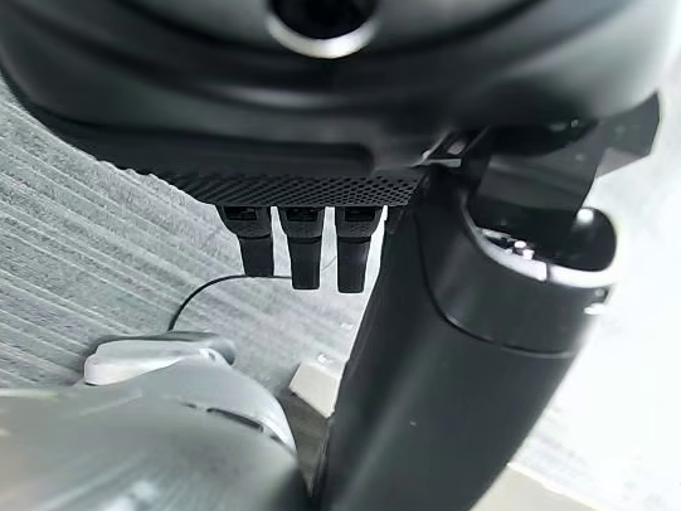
The distance separating the surface at [185, 316] and the surface at [288, 15] is roughly 0.582 m.
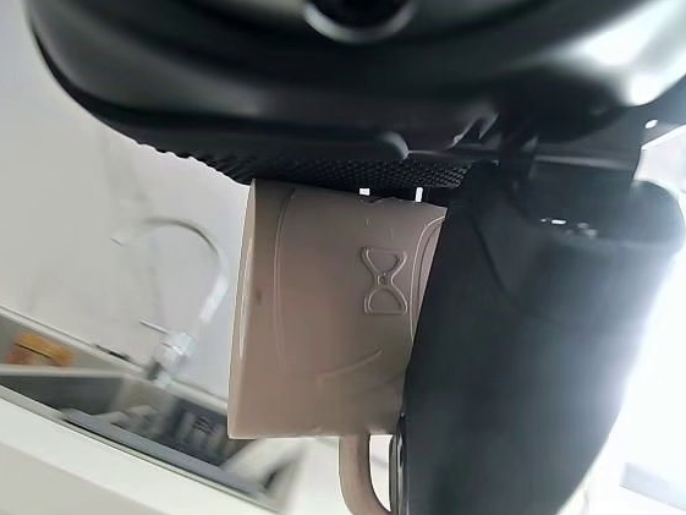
The distance separating the surface at [34, 308] and the surface at [317, 319] is roughly 1.062 m.
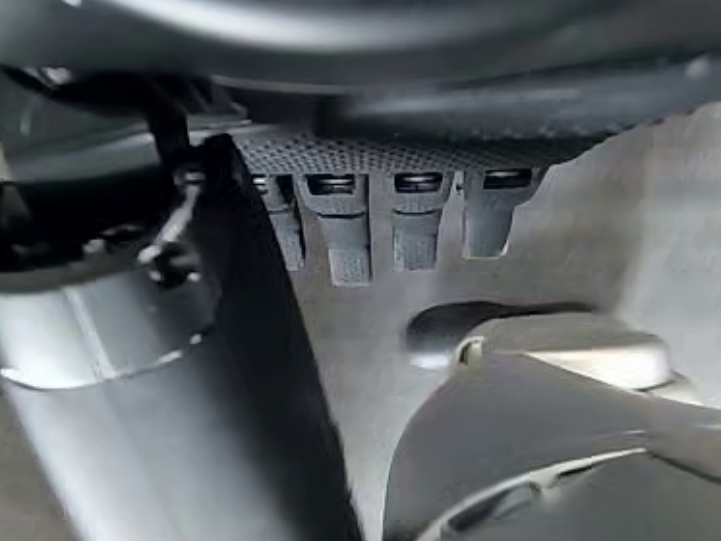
The distance separating the surface at [252, 128] and the surface at [633, 491] is roughly 0.099 m.
